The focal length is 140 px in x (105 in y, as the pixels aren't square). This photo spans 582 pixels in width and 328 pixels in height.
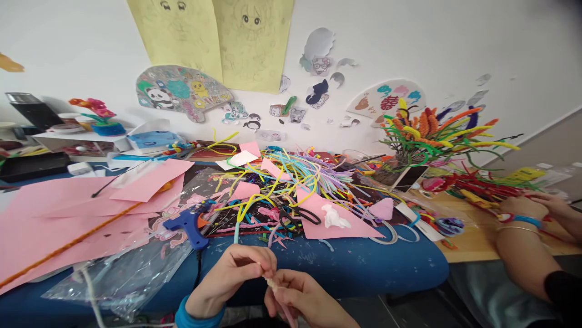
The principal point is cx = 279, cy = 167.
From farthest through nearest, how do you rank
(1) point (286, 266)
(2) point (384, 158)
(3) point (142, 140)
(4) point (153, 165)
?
(2) point (384, 158), (3) point (142, 140), (4) point (153, 165), (1) point (286, 266)

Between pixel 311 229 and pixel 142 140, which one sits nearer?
pixel 311 229

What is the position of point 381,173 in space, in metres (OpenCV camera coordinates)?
(0.432, 0.036, 0.610)

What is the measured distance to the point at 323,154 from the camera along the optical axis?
72.2cm

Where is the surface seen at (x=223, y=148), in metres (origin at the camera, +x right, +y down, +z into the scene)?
(-0.251, -0.108, 0.632)

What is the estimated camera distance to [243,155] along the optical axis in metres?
0.563

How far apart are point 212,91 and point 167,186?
17.36 inches

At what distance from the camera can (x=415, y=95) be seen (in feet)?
1.862

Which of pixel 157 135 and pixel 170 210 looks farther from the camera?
pixel 157 135

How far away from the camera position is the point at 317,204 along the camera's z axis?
15.58 inches

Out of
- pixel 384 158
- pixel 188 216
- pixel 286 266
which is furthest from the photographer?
pixel 384 158

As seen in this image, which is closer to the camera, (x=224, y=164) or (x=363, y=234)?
(x=363, y=234)

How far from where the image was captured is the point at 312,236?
318mm

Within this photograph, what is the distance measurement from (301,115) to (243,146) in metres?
0.294

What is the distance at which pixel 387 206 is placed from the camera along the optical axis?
1.263 ft

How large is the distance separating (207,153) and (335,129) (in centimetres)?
57.7

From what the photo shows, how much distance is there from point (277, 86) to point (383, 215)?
0.630m

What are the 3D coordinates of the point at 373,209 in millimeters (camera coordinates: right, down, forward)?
(263, 155, 404)

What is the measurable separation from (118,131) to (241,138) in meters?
0.429

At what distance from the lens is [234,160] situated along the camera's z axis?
1.772 ft

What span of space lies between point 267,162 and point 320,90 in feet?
1.325

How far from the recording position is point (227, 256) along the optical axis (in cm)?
21.3

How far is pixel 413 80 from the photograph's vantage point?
528 mm
